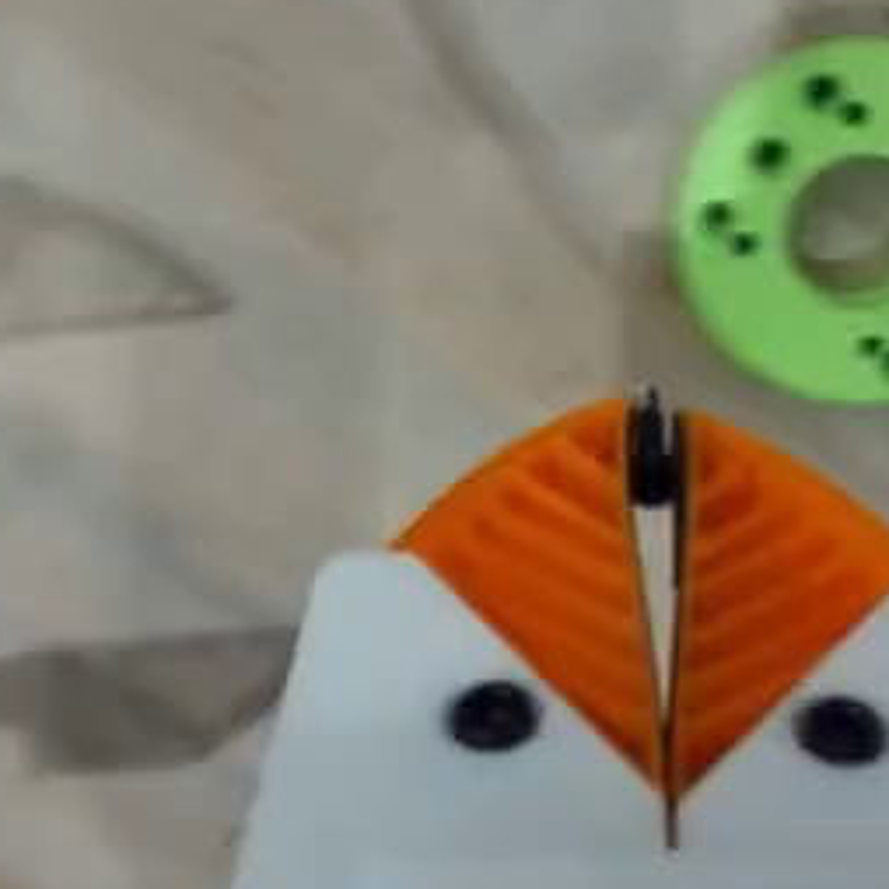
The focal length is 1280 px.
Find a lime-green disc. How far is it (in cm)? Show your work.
Pixel: (859, 99)
Endpoints: (862, 36), (862, 400)
Apparent span = 400 - 36 = 364 px
Real span: about 8.5 cm
Depth = focal length * real span / apparent span = 1280 * 8.5 / 364 = 29.9 cm
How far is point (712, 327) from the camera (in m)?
0.30
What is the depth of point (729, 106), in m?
0.29
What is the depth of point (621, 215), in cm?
31.4
